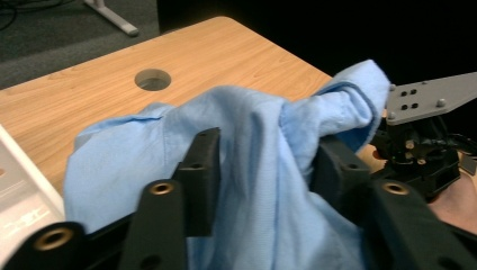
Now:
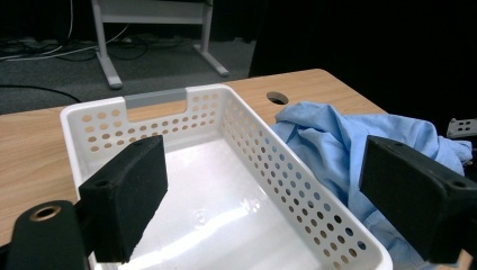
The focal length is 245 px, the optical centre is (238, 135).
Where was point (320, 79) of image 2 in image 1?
[221, 32]
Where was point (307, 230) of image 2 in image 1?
out of view
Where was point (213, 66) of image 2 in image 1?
[116, 25]
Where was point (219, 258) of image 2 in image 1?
out of view
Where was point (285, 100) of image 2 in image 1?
[167, 79]
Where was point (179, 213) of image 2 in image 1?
out of view
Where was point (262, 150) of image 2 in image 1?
hidden
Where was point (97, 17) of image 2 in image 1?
out of view
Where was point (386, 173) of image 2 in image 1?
on the gripper
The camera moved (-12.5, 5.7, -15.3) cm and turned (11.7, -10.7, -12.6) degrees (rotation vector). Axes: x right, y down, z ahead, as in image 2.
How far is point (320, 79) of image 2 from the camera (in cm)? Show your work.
In image 1: (221, 32)
Lens distortion: small
With the camera's turn undone = (221, 32) rotated by (-11.7, 10.7, 12.6) degrees = (283, 90)
Parallax in x = 283 - 320 = -37 px
Pixels from centre = 283 - 238 = 45 px
Depth = (focal length * move right - pixels from centre * move ahead) / parallax = (245 * (-12.5) - 45 * (-15.3)) / (-37) = (-3062.5 - (-688.5)) / (-37) = -2374 / (-37) = 64.2 cm
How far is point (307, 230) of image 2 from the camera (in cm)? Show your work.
In image 1: out of view, so can't triangulate
Estimated depth ~ 28.4 cm
